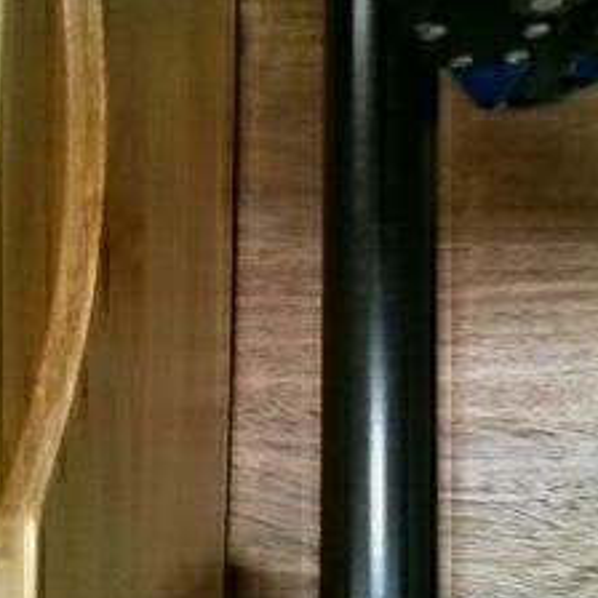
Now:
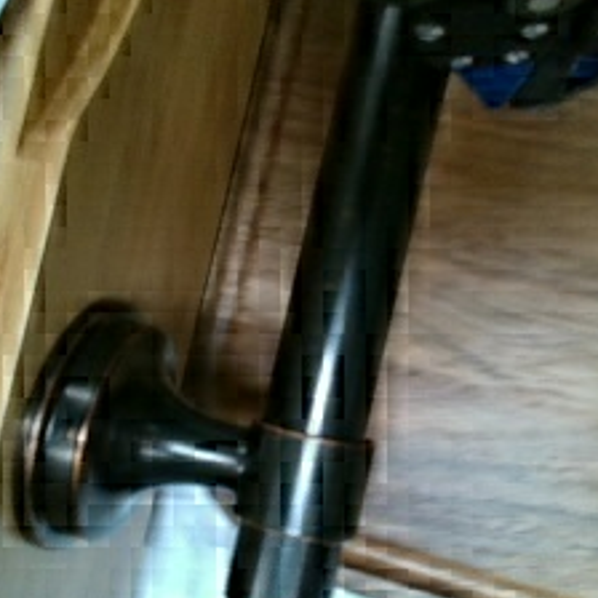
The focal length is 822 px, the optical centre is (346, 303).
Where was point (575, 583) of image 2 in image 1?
out of view
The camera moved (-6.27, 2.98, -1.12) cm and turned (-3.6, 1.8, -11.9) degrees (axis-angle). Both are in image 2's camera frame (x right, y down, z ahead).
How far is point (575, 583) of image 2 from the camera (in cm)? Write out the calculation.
Match in image 1: out of view, so can't triangulate
Depth ~ 21.8 cm
